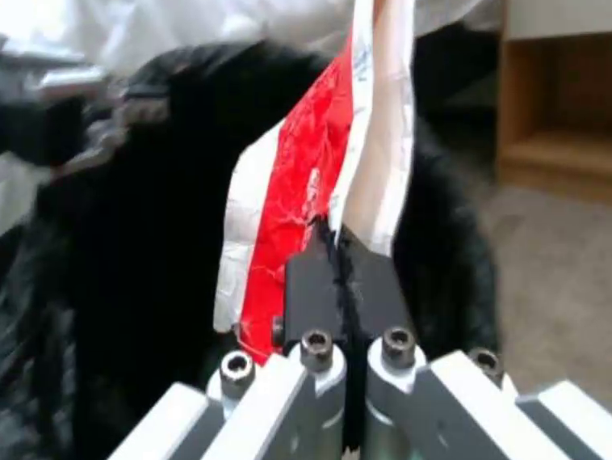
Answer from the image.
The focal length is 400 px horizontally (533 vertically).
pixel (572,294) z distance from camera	68.4 cm.
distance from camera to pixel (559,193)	94.5 cm.
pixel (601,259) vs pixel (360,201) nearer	Pixel (360,201).
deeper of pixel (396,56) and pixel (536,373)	Pixel (536,373).
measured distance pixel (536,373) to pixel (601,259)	29.2 cm.
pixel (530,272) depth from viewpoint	74.9 cm.
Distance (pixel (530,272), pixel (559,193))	29.2 cm.
